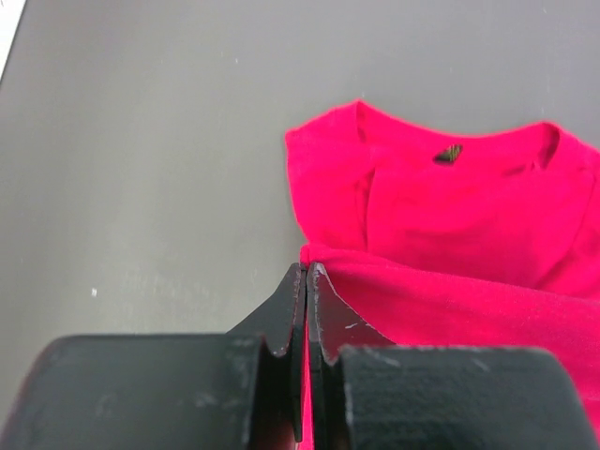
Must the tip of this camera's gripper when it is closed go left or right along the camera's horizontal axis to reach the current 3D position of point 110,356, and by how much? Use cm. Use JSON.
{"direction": "left", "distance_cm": 1.9}

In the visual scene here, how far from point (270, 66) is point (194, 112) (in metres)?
0.075

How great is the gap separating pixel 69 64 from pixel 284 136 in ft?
0.659

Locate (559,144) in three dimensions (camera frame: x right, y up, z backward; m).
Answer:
(0.196, 0.062, -0.279)

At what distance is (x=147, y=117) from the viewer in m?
0.307

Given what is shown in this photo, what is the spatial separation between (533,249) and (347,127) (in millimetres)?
168

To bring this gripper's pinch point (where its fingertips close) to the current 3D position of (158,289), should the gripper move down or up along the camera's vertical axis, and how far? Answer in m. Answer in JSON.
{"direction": "down", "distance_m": 0.032}

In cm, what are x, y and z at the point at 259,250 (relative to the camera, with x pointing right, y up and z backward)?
(-3.6, -2.0, -29.1)

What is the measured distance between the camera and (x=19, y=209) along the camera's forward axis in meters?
0.303

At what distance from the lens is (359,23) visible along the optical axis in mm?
308

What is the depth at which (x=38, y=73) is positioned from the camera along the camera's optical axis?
0.316m

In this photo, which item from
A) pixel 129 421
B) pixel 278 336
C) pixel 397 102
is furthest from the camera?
pixel 397 102

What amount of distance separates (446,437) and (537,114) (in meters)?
0.335

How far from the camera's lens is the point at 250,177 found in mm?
298

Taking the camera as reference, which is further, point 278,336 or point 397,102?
point 397,102

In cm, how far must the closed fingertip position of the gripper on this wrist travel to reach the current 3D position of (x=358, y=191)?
14.2

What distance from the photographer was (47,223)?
0.301 metres

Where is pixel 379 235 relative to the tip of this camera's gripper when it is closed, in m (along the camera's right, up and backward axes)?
(0.055, 0.012, -0.124)

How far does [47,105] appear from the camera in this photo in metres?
0.312

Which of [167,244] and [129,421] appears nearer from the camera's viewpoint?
[129,421]

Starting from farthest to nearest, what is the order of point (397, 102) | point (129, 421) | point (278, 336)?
point (397, 102) → point (278, 336) → point (129, 421)

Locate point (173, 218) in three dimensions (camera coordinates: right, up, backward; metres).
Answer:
(-0.106, 0.005, -0.297)

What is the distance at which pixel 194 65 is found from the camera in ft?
1.018

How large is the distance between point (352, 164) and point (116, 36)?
23.7 cm

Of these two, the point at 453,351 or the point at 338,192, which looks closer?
the point at 453,351

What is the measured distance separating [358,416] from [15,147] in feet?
1.262

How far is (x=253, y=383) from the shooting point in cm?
3.6
